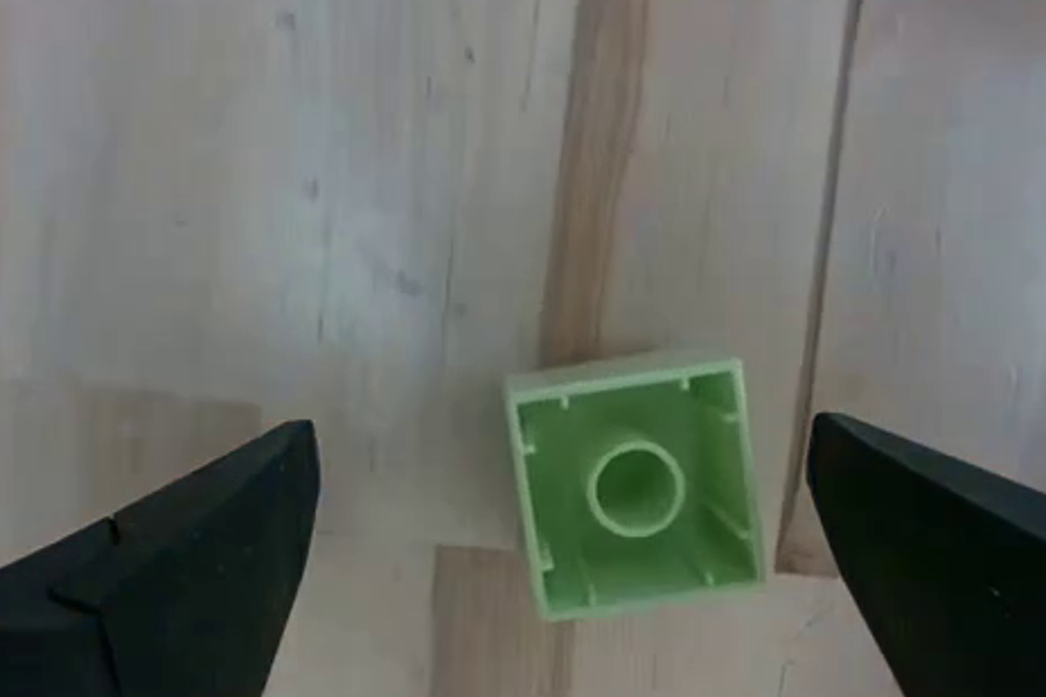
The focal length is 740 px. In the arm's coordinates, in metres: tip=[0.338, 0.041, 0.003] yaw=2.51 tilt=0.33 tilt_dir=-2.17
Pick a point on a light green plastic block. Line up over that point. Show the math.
Light green plastic block: at (627, 425)
Spot straight below the gripper: (581, 457)
Gap right in the image ~ 0.006 m
Gap up in the image ~ 0.006 m
Image right, in the arm's axes = (cos(yaw), sin(yaw)) = (cos(2.51), sin(2.51)) = (-0.807, 0.590)
Image up, in the arm's axes = (-sin(yaw), cos(yaw)) = (-0.590, -0.807)
Move = gap right * image right + gap up * image up = 0.006 * (-0.807, 0.590) + 0.006 * (-0.590, -0.807) = (-0.008, -0.001) m
New position = tip + move = (0.338, 0.041) + (-0.008, -0.001) = (0.330, 0.040) m
Length of the move = sqrt((-0.008)**2 + (-0.001)**2) = 0.008 m
Lined up before moving (within 0.02 m)? 0.008 < 0.02, so yes
